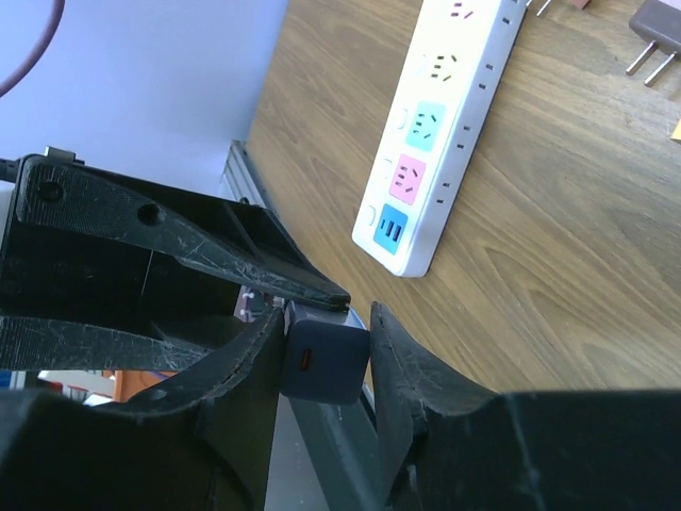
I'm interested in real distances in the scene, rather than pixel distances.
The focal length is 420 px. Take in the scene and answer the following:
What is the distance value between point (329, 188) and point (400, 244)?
18.0 centimetres

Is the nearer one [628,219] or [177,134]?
[628,219]

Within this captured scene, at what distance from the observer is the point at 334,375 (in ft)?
0.276

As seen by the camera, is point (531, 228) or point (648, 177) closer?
point (648, 177)

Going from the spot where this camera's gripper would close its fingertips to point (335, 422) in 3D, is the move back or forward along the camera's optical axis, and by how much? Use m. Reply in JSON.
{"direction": "back", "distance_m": 0.107}

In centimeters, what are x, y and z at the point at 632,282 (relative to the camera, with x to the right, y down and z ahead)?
(15.2, 1.3, 21.8)

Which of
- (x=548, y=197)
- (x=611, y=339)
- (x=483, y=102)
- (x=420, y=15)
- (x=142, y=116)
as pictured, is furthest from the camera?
(x=142, y=116)

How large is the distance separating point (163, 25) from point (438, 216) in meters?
0.556

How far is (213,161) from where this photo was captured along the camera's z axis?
2.625ft

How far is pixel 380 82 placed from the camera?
16.29 inches

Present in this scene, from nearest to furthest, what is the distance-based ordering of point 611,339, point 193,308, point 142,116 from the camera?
1. point 193,308
2. point 611,339
3. point 142,116

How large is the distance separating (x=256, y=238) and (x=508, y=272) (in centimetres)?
17.2

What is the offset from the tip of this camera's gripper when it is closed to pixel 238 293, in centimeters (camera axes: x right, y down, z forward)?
(-4.9, -0.1, 7.3)

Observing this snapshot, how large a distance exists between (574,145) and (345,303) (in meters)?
0.186

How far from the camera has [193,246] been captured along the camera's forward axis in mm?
158

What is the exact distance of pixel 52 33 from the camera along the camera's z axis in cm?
28.9

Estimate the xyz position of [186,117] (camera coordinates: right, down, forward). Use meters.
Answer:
(-0.270, -0.245, 0.727)

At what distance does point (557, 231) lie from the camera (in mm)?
254

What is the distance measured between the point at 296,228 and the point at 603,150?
0.381 meters

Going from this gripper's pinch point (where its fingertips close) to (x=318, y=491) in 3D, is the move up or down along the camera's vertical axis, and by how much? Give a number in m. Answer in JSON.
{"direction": "down", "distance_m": 0.214}

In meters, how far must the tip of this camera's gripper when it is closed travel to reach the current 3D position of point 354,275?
0.283

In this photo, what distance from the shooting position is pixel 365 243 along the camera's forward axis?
369 millimetres

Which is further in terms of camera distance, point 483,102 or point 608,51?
point 483,102

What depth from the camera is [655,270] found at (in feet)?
0.687

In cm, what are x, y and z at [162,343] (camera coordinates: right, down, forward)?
(-7.1, 3.3, 16.5)

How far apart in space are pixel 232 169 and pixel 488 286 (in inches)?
23.41

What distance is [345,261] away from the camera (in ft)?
1.472
